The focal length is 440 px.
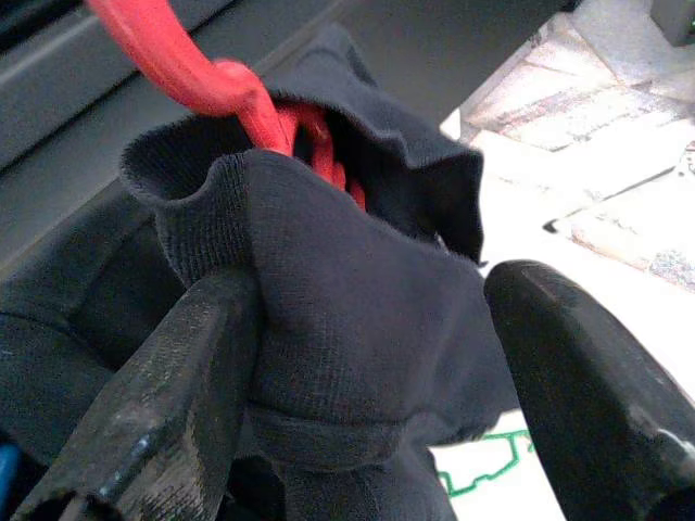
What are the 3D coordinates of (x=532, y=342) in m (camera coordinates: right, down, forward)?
(0.034, 0.015, 0.081)

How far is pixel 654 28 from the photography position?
1124mm

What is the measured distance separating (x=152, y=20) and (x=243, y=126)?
0.027 metres

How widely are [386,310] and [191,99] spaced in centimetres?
5.8

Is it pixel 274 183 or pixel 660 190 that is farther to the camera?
pixel 660 190

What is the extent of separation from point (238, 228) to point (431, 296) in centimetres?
5.4

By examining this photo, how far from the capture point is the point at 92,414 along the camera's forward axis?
5.8 centimetres

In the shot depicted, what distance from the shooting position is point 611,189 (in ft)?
2.961

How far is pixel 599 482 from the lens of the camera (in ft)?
0.205

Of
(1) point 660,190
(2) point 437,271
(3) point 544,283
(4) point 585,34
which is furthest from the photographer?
(4) point 585,34

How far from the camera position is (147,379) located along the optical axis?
2.38 inches

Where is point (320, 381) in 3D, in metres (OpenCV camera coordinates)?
(-0.006, 0.025, 0.089)

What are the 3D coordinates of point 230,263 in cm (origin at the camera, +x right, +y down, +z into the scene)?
(-2.5, 0.1, 9.2)

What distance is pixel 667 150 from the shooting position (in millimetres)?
922

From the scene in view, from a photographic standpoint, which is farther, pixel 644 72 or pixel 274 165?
pixel 644 72

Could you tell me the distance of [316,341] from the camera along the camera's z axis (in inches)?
3.48

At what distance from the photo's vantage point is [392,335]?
0.328 ft

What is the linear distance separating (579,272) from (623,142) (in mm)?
353

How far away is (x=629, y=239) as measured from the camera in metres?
0.839

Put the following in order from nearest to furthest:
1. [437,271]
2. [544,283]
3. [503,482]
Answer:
[544,283], [437,271], [503,482]

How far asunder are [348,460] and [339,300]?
3.7 centimetres

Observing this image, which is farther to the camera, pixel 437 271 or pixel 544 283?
pixel 437 271
